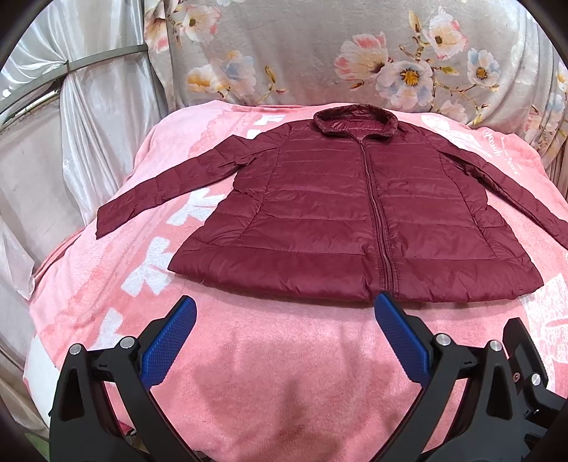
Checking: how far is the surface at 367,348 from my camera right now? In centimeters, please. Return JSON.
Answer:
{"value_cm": 17}
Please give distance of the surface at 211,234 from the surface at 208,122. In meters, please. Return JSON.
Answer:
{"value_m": 0.50}
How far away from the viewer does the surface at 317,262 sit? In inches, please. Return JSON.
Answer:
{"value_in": 9}
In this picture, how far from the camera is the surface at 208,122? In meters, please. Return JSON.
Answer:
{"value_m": 0.61}
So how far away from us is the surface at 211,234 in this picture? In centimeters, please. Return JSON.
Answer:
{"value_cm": 29}
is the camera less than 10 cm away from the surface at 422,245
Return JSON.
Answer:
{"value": false}
